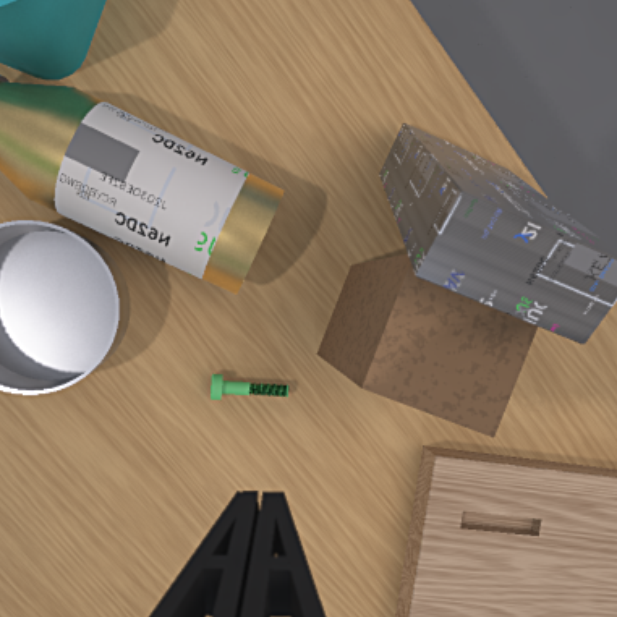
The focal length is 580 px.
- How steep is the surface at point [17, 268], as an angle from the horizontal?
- 0°
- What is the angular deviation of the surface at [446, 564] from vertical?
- 90°
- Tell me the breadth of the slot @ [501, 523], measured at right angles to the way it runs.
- 0.008 metres
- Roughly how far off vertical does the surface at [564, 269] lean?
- 65°
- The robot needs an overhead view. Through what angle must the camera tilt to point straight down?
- 8°
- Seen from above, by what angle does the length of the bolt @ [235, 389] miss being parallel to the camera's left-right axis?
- 4°
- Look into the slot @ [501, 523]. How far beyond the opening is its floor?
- 0.007 metres
